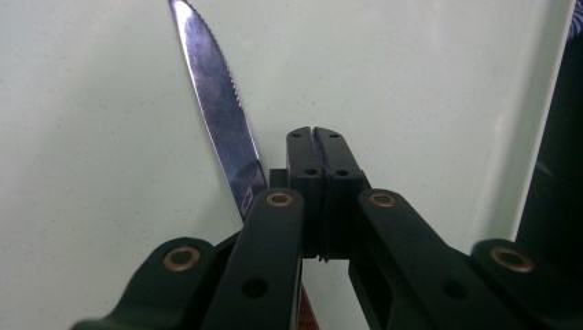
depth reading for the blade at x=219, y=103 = 11.9 centimeters
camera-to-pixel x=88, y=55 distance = 10.9 centimeters
